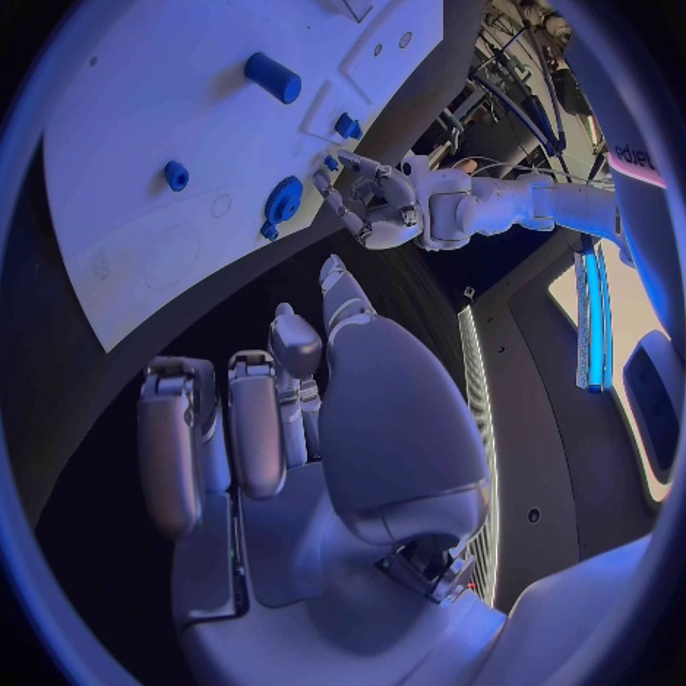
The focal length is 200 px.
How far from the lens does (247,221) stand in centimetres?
20.8

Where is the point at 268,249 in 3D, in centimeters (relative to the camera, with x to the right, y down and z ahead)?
(-13.4, -13.6, 32.7)

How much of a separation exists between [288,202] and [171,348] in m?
0.237

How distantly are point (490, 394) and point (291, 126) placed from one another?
1984mm

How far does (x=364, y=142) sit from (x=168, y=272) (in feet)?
1.160

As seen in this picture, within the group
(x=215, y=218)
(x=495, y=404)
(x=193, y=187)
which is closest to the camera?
(x=193, y=187)

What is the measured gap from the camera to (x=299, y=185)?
0.225m

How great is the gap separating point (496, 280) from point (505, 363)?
1.242 metres

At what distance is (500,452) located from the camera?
110.8 cm

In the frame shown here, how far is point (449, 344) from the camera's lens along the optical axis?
1.934m

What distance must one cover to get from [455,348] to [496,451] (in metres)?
1.072

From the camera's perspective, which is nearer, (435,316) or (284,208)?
(284,208)

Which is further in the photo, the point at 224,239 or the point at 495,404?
the point at 495,404

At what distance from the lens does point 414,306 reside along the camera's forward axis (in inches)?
64.96

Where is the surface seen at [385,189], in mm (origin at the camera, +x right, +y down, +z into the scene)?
(57, -163, 228)

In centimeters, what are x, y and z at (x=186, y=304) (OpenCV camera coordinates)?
(-21.0, -4.2, 21.3)

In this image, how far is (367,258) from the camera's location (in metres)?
1.399

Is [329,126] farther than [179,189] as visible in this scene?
Yes

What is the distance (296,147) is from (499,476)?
171.6cm

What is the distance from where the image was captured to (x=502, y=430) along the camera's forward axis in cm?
119.4

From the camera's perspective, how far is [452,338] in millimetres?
2077

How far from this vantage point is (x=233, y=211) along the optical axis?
0.173 metres

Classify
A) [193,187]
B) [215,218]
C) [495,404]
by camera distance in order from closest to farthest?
1. [193,187]
2. [215,218]
3. [495,404]
